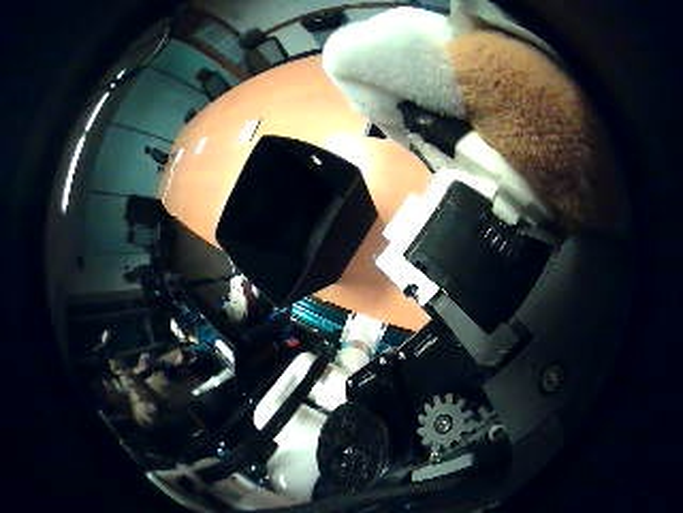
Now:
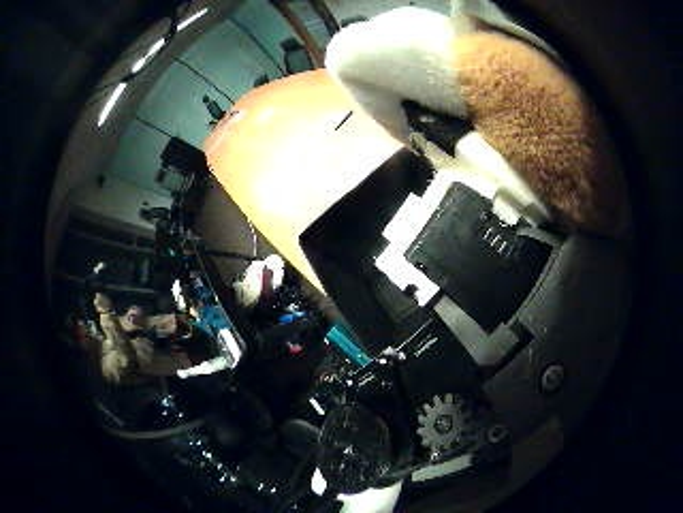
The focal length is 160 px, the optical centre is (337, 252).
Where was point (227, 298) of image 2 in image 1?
[214, 315]
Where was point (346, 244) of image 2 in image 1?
[263, 228]
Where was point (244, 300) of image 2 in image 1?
[236, 317]
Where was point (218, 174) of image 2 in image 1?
[176, 211]
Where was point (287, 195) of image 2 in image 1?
hidden
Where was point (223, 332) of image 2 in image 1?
[217, 344]
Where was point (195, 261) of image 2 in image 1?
[181, 295]
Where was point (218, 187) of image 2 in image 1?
[180, 225]
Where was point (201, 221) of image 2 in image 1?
[181, 263]
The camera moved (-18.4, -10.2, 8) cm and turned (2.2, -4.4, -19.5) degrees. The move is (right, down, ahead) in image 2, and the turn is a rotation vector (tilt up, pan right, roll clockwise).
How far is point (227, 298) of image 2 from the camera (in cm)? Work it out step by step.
In image 1: (214, 315)
Lens distortion: too large to triangulate
Estimated depth ≈ 72.2 cm
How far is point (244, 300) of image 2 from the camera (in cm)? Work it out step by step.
In image 1: (236, 317)
Lens distortion: too large to triangulate
Estimated depth ≈ 126.4 cm
